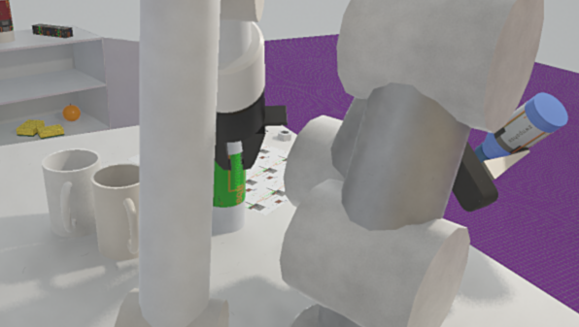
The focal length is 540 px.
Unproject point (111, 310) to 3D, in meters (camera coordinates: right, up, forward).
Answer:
(-0.191, -0.157, 0.561)

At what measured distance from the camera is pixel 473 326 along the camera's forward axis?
1.908 ft

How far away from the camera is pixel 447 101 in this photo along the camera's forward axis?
0.386 meters

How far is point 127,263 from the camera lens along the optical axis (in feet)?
2.091

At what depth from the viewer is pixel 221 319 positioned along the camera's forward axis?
0.382 metres

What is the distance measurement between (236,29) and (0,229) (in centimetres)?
47.4

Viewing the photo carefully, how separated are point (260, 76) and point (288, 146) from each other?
1.713 ft

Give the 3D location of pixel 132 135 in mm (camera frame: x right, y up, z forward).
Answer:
(-301, 54, 1006)

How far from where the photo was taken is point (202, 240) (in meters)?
0.361

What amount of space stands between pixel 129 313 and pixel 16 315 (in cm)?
24.8

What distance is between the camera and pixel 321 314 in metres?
0.471

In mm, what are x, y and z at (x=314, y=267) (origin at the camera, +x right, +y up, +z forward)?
(19, -82, 427)

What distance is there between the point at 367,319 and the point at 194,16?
254 mm

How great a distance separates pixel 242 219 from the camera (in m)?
0.723

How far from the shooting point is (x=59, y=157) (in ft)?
2.281

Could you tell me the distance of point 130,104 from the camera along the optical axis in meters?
2.159

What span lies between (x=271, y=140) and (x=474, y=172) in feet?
1.562
